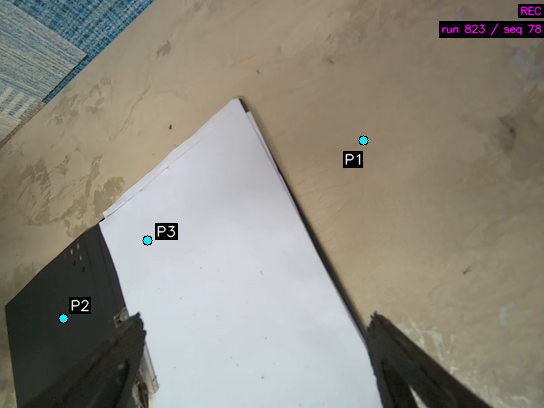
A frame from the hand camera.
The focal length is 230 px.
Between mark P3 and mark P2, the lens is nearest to mark P3.
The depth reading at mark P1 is 17.6 centimeters.
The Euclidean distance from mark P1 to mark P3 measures 22.6 centimeters.
